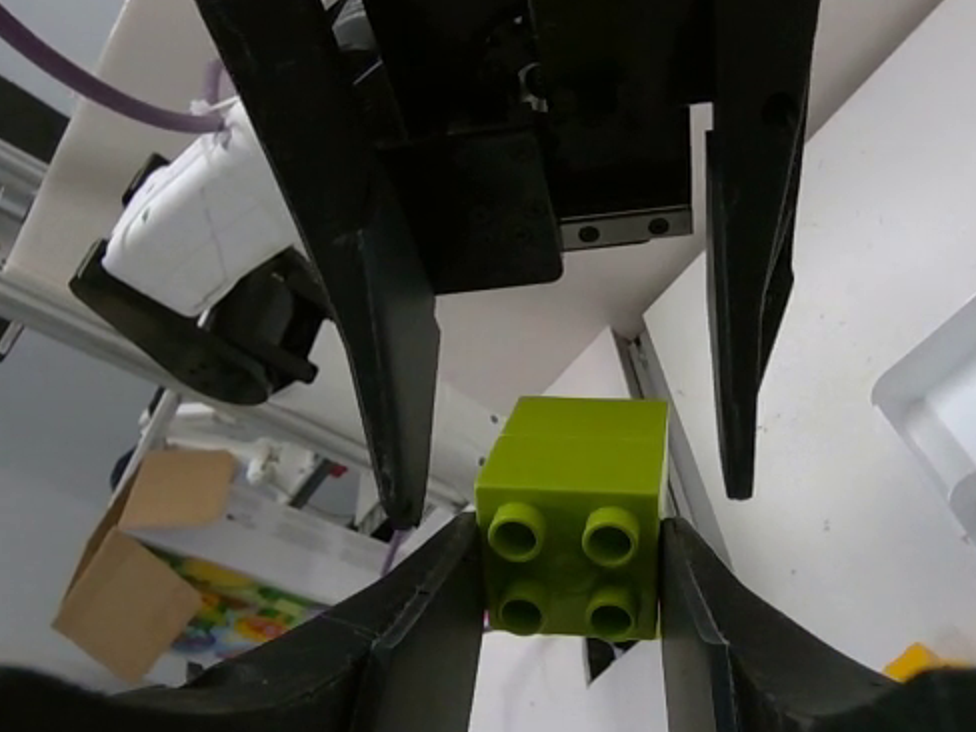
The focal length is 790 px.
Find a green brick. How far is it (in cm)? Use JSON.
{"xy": [571, 489], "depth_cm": 13.0}
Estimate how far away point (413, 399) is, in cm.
18.5
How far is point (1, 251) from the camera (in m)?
0.912
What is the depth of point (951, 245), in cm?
57.6
